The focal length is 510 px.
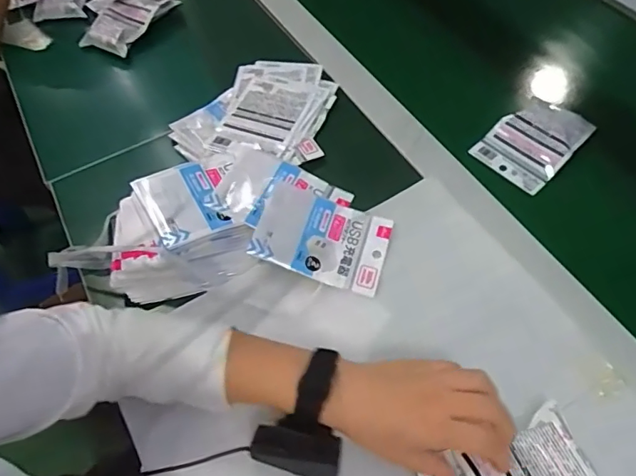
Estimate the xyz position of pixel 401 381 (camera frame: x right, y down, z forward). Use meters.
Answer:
(0.065, 0.111, 0.392)

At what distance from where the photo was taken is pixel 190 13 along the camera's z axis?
2.700 ft

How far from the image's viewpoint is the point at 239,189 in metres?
0.550

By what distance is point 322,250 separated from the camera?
0.539m

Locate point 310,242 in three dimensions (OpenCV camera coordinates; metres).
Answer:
(-0.008, 0.005, 0.536)

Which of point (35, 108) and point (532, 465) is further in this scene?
point (35, 108)

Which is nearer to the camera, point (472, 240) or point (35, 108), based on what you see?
point (472, 240)

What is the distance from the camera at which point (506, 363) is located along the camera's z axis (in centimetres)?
46.8

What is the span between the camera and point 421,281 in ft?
1.715

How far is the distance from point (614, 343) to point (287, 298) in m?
0.311

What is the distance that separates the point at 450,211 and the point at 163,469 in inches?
14.90

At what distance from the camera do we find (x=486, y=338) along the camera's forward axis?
0.481 meters

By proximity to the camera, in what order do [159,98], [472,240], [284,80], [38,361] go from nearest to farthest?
[38,361], [472,240], [284,80], [159,98]

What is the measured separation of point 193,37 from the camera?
797 mm

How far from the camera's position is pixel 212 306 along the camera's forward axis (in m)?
0.518

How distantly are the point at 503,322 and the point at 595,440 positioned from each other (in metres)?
0.121

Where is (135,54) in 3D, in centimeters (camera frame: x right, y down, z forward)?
(-27.3, -27.5, 76.1)

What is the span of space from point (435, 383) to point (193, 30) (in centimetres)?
67.4

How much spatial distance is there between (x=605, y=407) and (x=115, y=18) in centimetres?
82.0

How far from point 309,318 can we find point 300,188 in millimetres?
151

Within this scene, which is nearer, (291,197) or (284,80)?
(291,197)

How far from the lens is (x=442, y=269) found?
527mm

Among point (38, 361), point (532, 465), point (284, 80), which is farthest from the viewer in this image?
point (284, 80)
